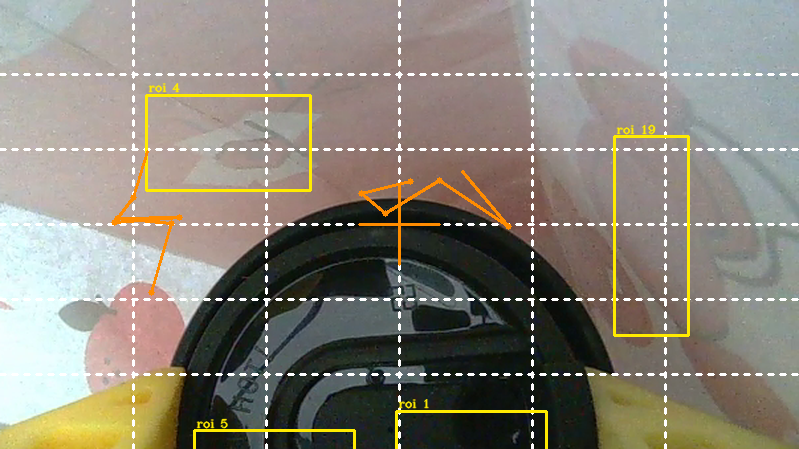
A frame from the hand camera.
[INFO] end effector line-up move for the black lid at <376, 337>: 0.001 m to the left / 0.011 m up
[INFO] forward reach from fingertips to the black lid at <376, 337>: 0.006 m
